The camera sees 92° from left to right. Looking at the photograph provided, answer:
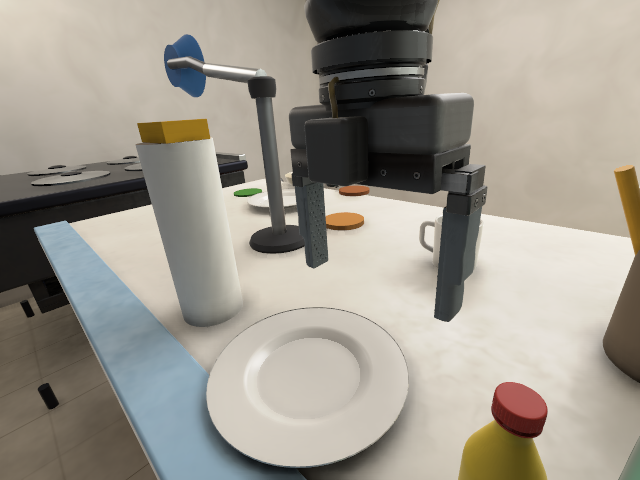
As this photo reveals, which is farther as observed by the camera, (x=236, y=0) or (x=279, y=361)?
(x=236, y=0)

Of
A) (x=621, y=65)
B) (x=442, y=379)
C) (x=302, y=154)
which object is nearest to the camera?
(x=302, y=154)

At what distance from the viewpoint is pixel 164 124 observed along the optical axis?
1.246 feet

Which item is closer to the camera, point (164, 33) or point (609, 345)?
point (609, 345)

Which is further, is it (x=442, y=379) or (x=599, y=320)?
(x=599, y=320)

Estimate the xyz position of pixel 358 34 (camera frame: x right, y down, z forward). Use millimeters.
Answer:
(19, -101, 153)

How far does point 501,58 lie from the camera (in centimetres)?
259.5

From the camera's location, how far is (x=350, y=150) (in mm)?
167

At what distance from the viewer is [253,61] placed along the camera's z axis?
10.803 feet

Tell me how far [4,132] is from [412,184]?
3.033 m

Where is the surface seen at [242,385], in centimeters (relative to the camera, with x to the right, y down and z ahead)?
(-9.1, 17.0, 36.4)

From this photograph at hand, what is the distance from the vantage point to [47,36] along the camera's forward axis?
216.8cm

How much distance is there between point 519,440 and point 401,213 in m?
0.829

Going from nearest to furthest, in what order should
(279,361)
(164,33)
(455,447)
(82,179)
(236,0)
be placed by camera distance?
(455,447) → (279,361) → (82,179) → (164,33) → (236,0)

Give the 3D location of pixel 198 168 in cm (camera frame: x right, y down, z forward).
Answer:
(-16.3, -9.6, 41.7)

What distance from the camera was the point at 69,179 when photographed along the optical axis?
149.1 centimetres

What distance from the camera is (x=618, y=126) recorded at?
7.358 ft

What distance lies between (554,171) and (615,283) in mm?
2583

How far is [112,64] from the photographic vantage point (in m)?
2.458

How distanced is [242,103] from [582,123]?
9.947ft

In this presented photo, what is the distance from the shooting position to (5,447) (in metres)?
1.289

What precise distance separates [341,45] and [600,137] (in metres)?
3.083

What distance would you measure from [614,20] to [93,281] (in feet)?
10.683
